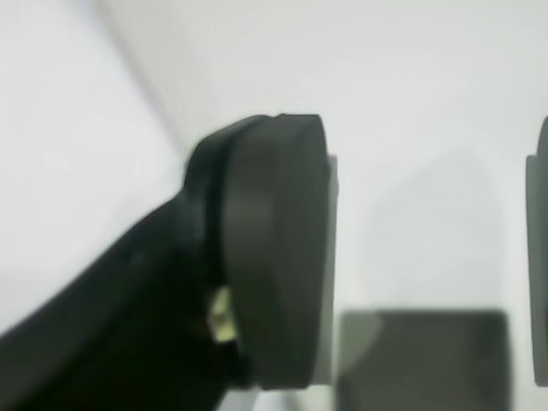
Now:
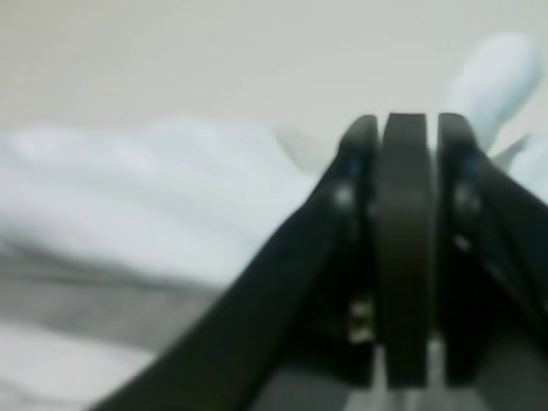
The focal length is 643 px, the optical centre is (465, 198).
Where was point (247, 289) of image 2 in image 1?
on the gripper
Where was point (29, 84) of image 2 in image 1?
out of view
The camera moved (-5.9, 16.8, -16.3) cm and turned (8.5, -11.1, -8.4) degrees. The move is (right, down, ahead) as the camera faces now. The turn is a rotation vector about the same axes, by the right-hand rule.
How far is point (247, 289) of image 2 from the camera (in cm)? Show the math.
Same point in image 1: it moves with the camera, so can't triangulate
Depth by eye: about 7.8 cm
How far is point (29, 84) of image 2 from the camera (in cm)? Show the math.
Same point in image 1: out of view, so can't triangulate
Depth by eye: about 30.5 cm
